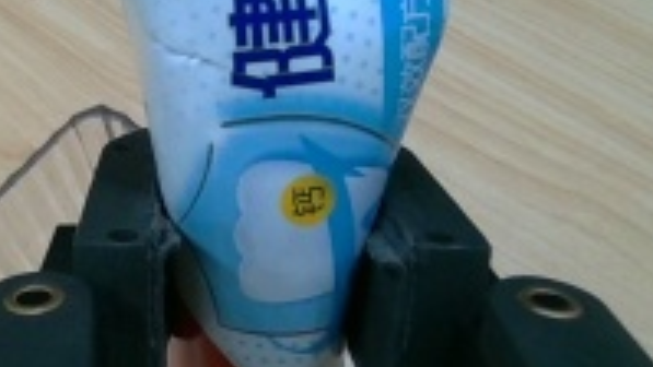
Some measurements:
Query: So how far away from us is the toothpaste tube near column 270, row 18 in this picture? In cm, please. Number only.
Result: 7.3
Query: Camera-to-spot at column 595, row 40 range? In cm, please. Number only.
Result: 32.0
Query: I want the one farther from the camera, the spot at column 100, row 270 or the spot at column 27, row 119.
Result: spot at column 27, row 119
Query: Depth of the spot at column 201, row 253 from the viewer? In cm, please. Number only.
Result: 8.1
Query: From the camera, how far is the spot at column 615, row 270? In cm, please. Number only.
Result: 26.1
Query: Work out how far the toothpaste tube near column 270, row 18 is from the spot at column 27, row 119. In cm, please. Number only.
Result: 23.8
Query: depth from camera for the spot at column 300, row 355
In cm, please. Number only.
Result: 8.6
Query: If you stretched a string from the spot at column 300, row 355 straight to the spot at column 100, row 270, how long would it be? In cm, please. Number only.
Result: 2.7
